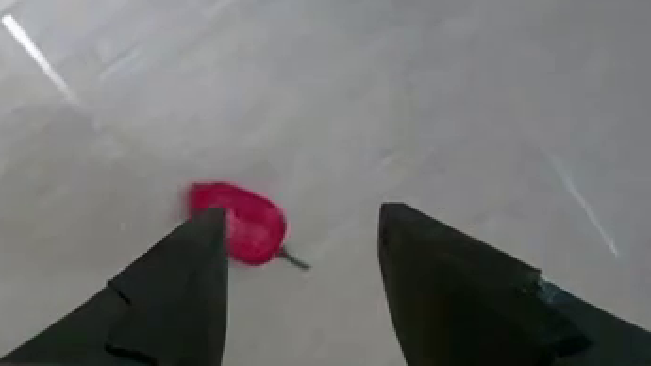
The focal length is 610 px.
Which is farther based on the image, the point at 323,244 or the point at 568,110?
the point at 568,110

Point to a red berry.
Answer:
(238, 221)

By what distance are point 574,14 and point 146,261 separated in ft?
0.932

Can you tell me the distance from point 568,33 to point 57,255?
25.3 centimetres

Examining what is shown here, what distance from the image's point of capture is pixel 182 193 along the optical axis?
234 mm

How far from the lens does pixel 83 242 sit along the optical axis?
221 millimetres

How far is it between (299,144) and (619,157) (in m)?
0.173

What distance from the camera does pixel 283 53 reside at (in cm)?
24.6

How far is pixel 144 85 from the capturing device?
0.224 meters

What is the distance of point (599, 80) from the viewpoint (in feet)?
1.038

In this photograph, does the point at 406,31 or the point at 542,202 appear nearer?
the point at 406,31

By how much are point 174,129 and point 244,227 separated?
0.047 metres

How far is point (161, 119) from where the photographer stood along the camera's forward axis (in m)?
0.228

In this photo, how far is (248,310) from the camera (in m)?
0.251

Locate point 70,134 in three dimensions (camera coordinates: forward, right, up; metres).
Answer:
(0.214, -0.094, 0.017)

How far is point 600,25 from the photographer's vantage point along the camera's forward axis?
0.314 metres

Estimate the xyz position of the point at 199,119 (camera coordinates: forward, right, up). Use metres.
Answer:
(0.234, -0.050, 0.025)

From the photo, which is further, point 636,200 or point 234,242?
point 636,200
